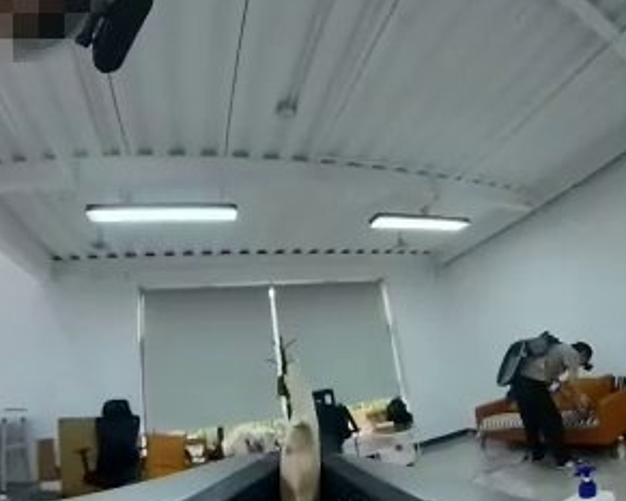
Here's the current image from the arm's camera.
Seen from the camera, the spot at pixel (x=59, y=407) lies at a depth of 2929 mm.
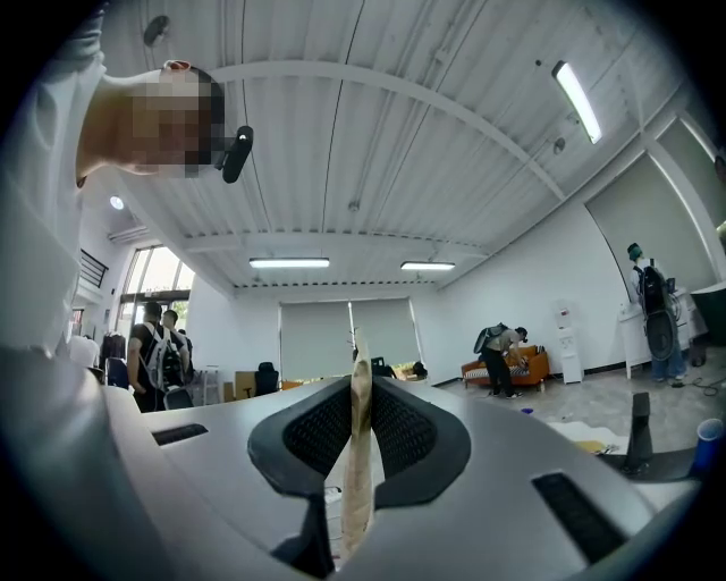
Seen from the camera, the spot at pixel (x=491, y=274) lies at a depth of 3311 mm.
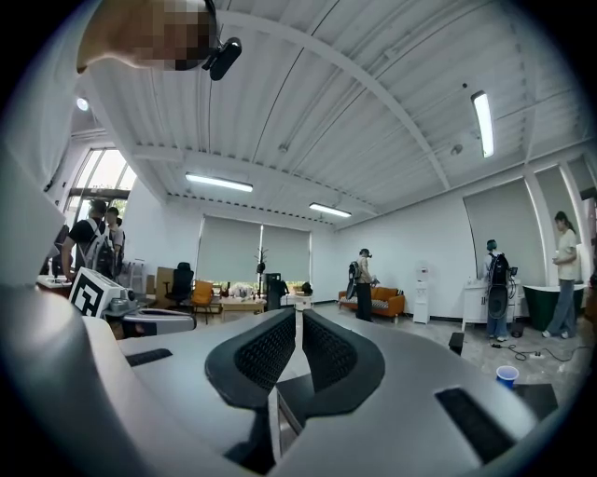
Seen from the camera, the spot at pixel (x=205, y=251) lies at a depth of 3411 mm.
